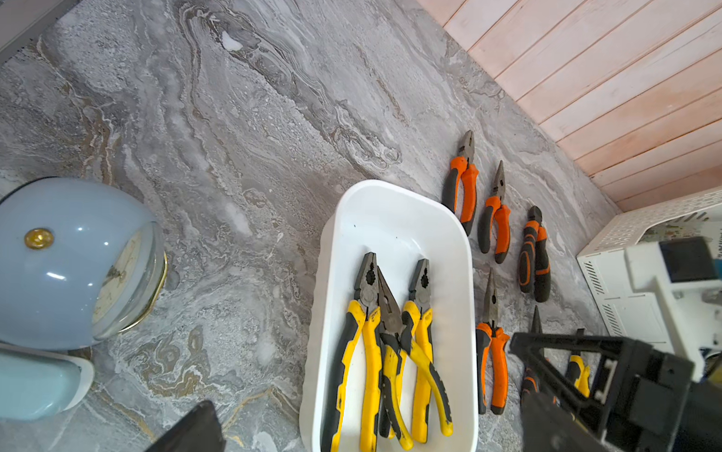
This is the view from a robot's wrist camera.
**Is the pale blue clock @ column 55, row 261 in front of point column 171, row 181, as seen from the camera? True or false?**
true

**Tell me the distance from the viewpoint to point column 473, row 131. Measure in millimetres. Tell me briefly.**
From the lens, point column 473, row 131 is about 500mm away.

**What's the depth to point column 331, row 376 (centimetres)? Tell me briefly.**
The depth of point column 331, row 376 is 27.0cm.

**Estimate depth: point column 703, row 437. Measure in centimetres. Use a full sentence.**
In this image, the depth of point column 703, row 437 is roughly 16.8cm.

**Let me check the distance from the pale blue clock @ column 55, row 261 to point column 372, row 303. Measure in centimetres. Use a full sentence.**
The 3D distance between the pale blue clock @ column 55, row 261 and point column 372, row 303 comes to 23.1cm.

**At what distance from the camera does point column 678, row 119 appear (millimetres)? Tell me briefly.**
Point column 678, row 119 appears at a camera distance of 556mm.

